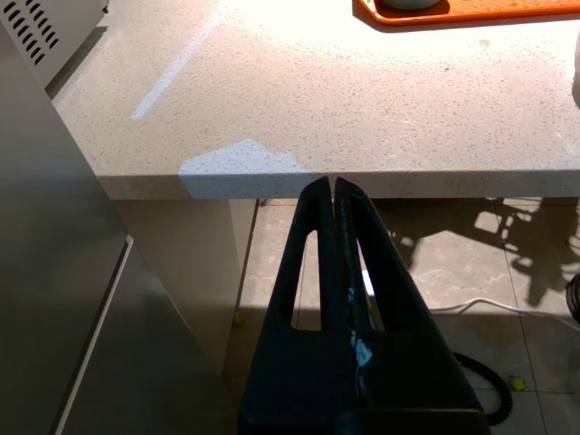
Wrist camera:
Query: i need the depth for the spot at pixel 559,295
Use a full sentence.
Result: The spot at pixel 559,295 lies at roughly 119.0 centimetres from the camera.
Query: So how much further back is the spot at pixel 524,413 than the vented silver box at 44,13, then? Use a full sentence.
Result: Compared with the vented silver box at 44,13, the spot at pixel 524,413 is farther from the lens by 45.1 centimetres.
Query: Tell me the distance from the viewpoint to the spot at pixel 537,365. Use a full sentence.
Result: The picture puts the spot at pixel 537,365 at a depth of 109.0 centimetres.
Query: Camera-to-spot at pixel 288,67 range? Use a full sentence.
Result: The spot at pixel 288,67 sits 63.2 centimetres from the camera.
